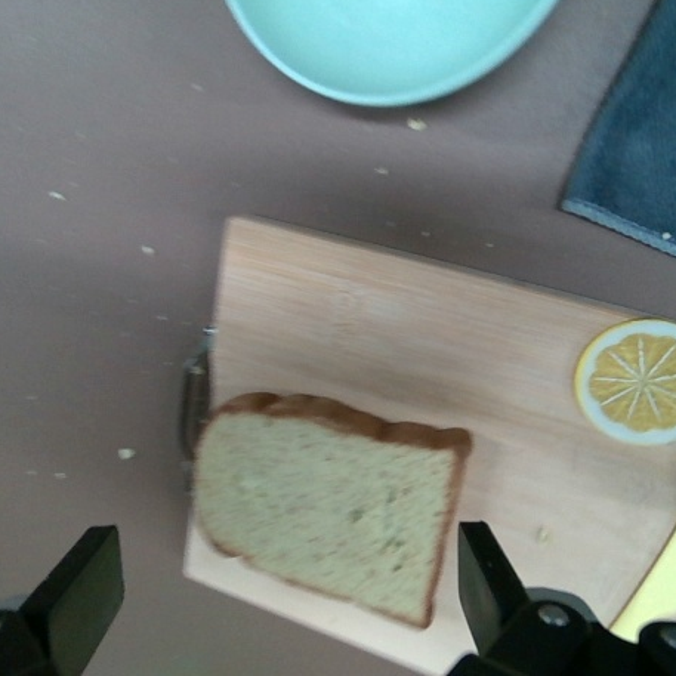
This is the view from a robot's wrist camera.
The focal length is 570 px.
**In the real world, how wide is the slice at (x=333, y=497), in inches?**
5.4 in

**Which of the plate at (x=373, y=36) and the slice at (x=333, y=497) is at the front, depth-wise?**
the plate

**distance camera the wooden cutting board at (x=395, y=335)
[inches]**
10.9 in

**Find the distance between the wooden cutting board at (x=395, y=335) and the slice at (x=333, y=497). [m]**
0.090 m

